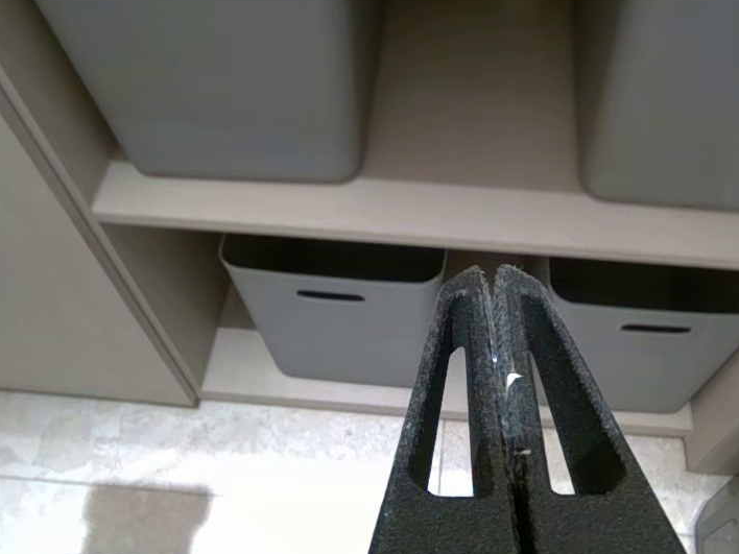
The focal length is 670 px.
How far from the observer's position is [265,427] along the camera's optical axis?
40.69 inches

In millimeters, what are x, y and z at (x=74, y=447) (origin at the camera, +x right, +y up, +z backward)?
(-429, -250, -1030)

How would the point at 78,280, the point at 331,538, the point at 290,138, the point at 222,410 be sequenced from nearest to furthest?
the point at 290,138, the point at 78,280, the point at 331,538, the point at 222,410

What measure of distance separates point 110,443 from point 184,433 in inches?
4.20

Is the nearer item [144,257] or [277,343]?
[144,257]

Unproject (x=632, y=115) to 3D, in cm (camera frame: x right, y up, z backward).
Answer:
(22.0, 13.5, -56.0)

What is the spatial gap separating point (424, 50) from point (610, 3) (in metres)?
0.29

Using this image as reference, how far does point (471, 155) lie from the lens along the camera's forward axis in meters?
0.71

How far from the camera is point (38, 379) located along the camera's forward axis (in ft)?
3.35

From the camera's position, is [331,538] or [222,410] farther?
[222,410]

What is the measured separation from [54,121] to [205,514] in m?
0.58

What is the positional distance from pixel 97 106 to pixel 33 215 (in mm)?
120

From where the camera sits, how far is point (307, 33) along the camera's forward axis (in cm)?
53.1

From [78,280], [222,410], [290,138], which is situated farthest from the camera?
[222,410]

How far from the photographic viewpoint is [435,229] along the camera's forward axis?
0.66 meters

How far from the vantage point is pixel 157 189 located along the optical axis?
0.71 metres

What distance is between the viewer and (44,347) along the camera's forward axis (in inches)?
36.41

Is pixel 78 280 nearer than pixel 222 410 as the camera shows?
Yes

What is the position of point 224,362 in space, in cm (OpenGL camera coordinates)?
(-21.6, -13.0, -105.0)

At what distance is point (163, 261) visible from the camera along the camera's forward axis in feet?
2.86

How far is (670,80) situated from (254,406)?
75.8 cm

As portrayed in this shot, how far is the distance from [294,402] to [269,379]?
0.05 metres

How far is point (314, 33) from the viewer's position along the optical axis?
0.53 m
